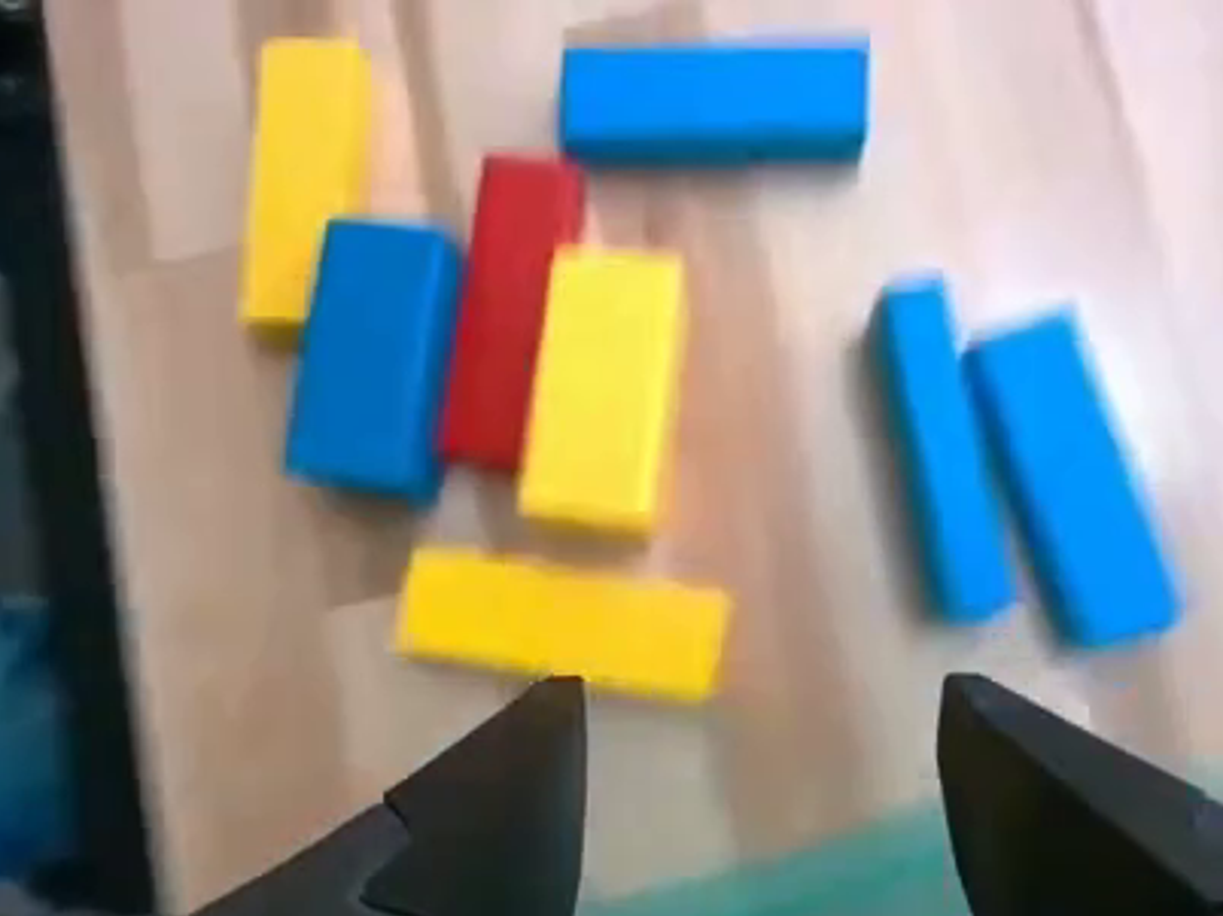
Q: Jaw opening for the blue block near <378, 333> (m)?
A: 0.033
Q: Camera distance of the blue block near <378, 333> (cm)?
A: 22.4
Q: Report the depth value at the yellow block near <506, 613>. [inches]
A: 9.0
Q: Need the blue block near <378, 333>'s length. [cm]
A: 6.2
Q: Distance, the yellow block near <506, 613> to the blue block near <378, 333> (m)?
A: 0.070
